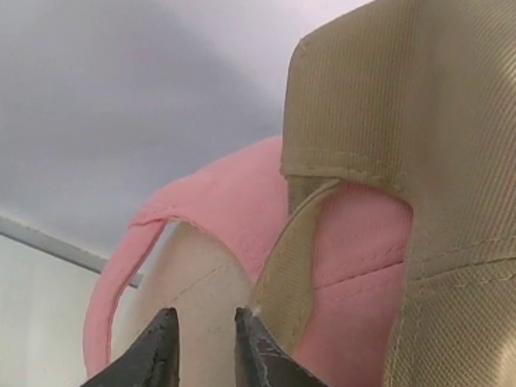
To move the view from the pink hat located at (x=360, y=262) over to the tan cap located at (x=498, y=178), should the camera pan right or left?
Right.
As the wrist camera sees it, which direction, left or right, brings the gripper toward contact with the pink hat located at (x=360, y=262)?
Right.
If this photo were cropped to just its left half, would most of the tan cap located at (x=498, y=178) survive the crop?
No.
